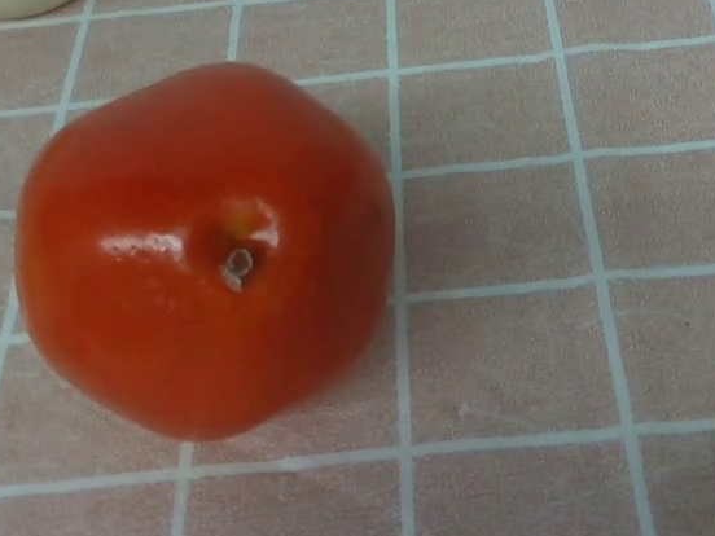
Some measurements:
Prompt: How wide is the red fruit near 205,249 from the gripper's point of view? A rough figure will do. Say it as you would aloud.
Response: eight centimetres

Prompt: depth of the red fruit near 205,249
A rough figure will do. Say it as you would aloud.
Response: twenty-two centimetres

